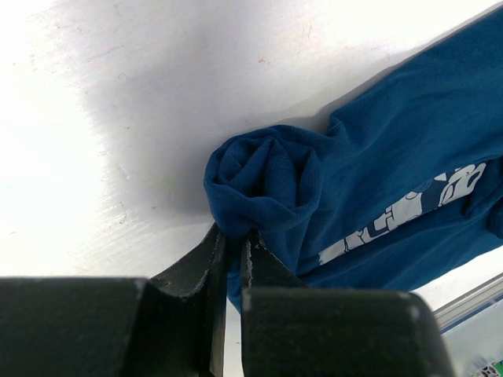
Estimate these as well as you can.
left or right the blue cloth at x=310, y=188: right
